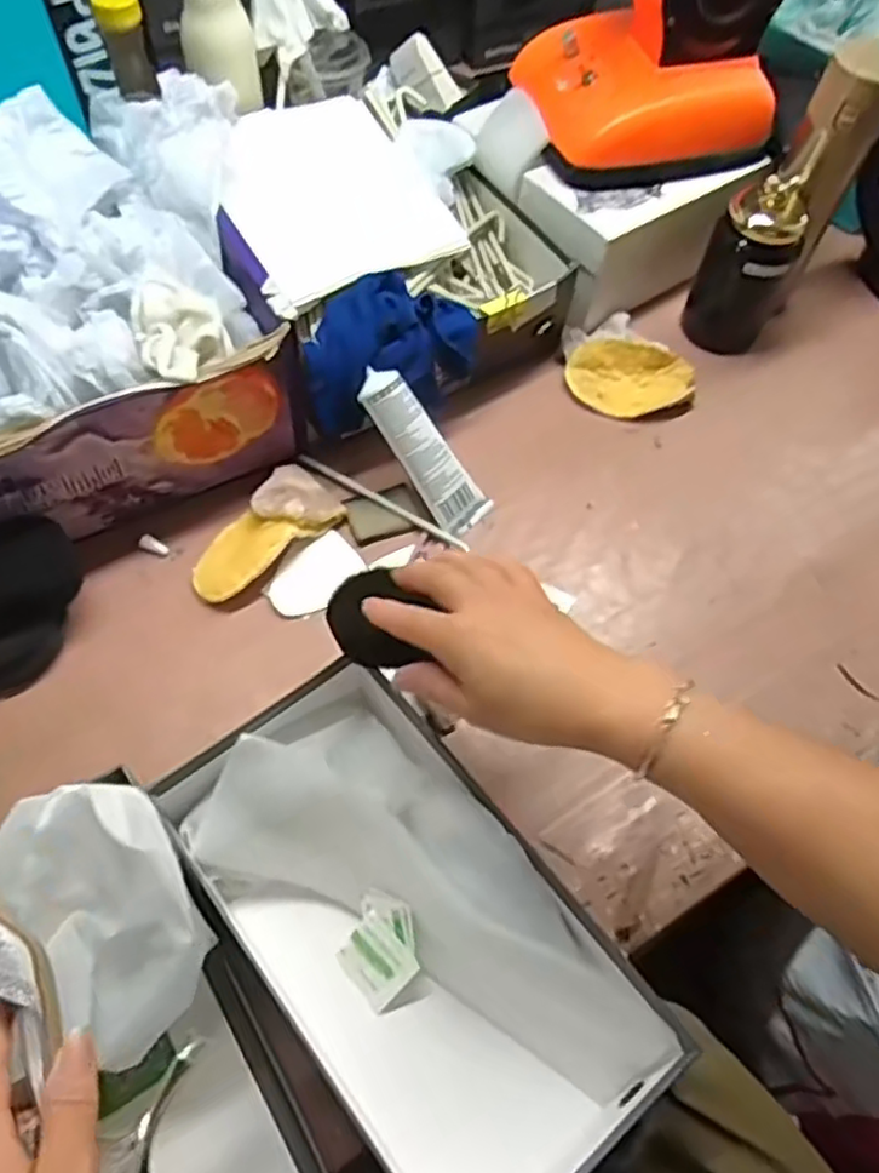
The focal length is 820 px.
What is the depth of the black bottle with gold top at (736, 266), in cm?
75.5
